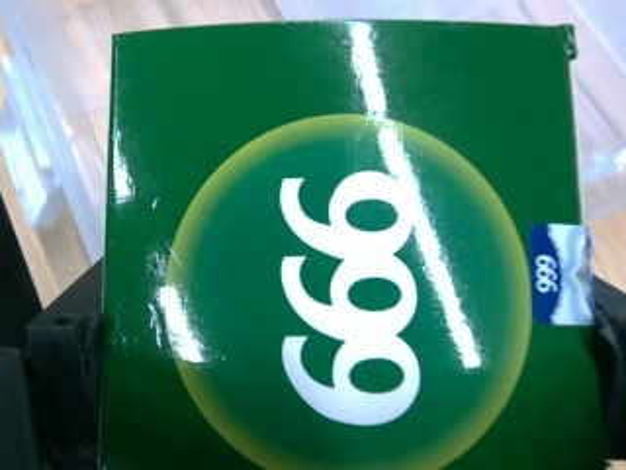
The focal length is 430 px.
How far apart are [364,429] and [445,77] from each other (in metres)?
0.057

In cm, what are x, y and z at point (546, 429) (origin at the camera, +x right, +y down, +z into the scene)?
(3.6, 3.0, 6.8)

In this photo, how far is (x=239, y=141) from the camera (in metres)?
0.069

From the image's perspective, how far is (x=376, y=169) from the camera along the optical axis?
0.069 metres

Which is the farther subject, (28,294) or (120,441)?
(28,294)

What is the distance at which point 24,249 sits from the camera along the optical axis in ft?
0.838

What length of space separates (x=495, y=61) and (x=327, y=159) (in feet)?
0.105

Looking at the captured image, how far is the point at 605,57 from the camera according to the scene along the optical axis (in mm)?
375

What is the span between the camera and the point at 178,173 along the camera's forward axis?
6.8 centimetres

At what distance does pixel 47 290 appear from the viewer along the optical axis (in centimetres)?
25.1

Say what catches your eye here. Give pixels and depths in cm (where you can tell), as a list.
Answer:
- small blue seal (560, 273)
- green box (345, 243): 6.8 cm

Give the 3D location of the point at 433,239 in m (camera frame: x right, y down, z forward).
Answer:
(0.019, 0.001, 0.069)

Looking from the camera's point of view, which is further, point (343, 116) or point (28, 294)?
point (28, 294)

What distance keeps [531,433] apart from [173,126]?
75mm

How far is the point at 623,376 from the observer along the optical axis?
6.7 cm

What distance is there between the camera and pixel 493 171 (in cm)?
7.0
